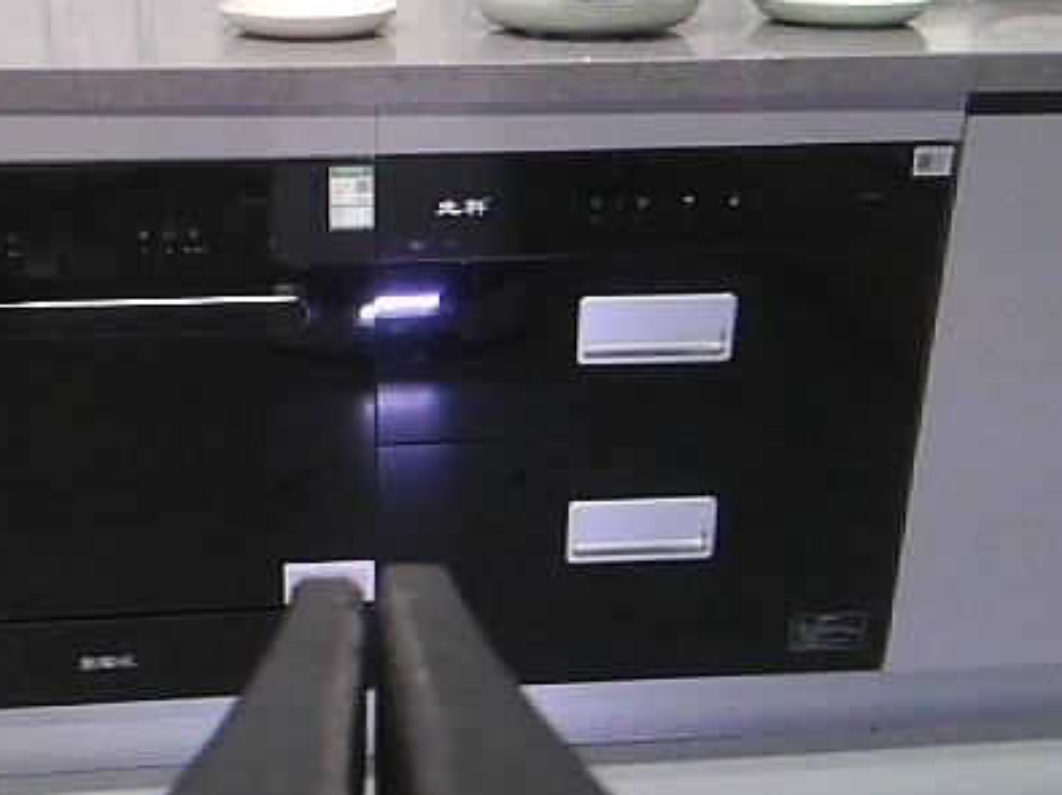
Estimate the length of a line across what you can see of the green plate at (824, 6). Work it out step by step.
Actual span ≈ 18.2 cm
Edge pixels: (756, 6), (931, 6)
Span in pixels = 931 - 756 = 175 px
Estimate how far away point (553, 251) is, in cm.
134.3
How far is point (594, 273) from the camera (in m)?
1.355
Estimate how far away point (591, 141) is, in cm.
130.3
